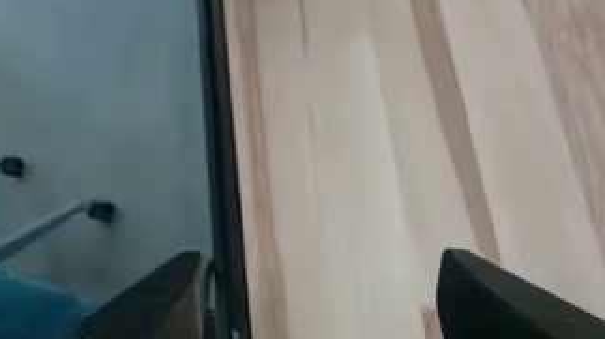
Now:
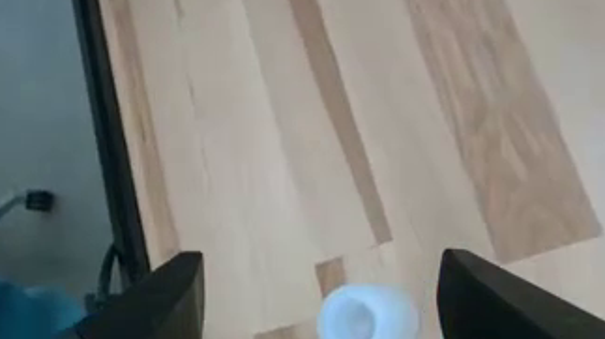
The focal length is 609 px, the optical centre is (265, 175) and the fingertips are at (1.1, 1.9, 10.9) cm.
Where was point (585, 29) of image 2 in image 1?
out of view
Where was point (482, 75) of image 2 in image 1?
out of view
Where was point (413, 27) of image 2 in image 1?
[549, 83]
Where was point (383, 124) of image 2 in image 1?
[509, 176]
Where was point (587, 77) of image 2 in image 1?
out of view
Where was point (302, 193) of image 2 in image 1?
[416, 235]
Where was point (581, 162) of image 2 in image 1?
out of view
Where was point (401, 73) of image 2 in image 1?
[533, 128]
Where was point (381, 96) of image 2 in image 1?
[509, 148]
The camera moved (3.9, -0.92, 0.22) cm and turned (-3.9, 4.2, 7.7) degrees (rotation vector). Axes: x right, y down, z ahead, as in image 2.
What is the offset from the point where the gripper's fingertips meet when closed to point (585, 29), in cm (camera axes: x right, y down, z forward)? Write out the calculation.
Same point in image 1: out of view, so can't triangulate
Estimated depth ≈ 28.5 cm
Right of the camera = (x − centre x) × depth / focal length = (585 − 265) × 28.5 / 609 = 15.0 cm
Down from the camera = (y − centre y) × depth / focal length = (29 − 175) × 28.5 / 609 = -6.8 cm
Offset = (right, down, depth) − fingertips = (15.0, -6.8, 28.5) − (1.1, 1.9, 10.9) = (13.9, -8.7, 17.6) cm
If I closed now, would that point be between the fingertips? no
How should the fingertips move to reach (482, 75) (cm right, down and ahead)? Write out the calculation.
Same point in image 1: out of view, so can't triangulate
Estimated depth ≈ 30.1 cm
Right of the camera = (x − centre x) × depth / focal length = (482 − 265) × 30.1 / 609 = 10.7 cm
Down from the camera = (y − centre y) × depth / focal length = (75 − 175) × 30.1 / 609 = -4.9 cm
Offset = (right, down, depth) − fingertips = (10.7, -4.9, 30.1) − (1.1, 1.9, 10.9) = (9.6, -6.8, 19.2) cm
If I closed now, would that point be between the fingertips? no
